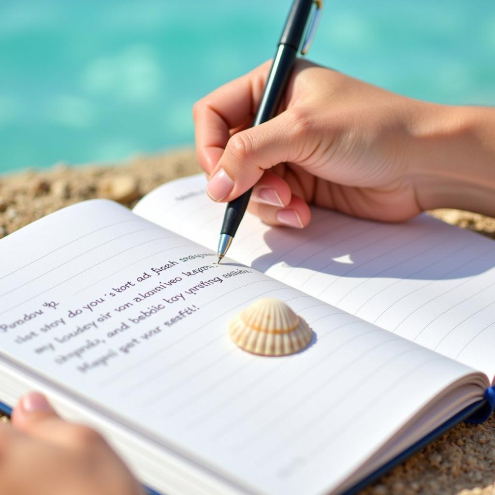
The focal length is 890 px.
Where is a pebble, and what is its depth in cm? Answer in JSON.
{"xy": [119, 188], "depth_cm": 62.1}
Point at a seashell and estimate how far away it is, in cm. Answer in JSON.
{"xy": [269, 329], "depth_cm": 38.1}
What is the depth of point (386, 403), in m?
0.362
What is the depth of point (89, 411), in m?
0.359
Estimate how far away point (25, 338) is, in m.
0.384
